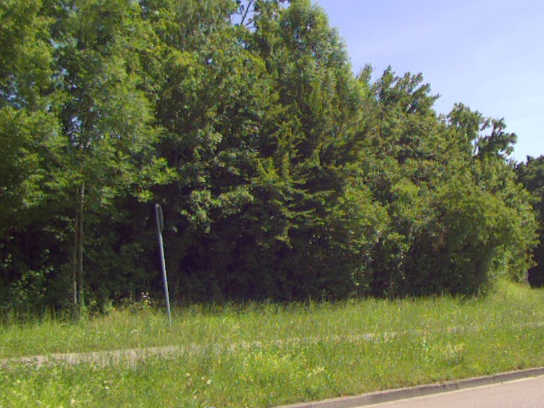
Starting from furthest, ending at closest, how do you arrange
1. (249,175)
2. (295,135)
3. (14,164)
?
(295,135), (249,175), (14,164)

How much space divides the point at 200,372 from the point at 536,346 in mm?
6831

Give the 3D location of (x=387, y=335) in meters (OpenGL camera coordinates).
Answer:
(1.98, -2.16, -11.05)

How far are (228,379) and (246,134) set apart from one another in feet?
53.5

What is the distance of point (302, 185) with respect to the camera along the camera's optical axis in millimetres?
20193

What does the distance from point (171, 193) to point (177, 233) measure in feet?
3.96

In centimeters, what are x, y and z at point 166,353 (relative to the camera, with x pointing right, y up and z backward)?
(-138, -187, -841)

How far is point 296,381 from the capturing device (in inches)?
317

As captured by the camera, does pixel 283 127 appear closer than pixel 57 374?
No

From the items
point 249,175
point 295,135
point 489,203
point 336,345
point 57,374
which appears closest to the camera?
point 57,374

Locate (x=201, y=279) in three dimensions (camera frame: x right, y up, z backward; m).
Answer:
(-2.24, -2.30, -20.62)

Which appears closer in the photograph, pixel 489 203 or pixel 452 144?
pixel 489 203

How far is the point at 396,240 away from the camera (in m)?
23.5

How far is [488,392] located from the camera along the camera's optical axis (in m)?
8.65

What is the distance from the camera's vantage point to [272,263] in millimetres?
21795

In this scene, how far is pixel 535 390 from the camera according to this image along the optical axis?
8.73 meters

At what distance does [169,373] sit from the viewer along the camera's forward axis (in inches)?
315

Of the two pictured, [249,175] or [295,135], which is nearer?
[249,175]

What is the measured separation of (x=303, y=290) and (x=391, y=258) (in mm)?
4073

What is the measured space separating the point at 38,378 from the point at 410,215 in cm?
1889

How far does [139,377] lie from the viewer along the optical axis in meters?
8.05

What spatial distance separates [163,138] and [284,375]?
11531 millimetres

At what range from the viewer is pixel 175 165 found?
19.1 metres
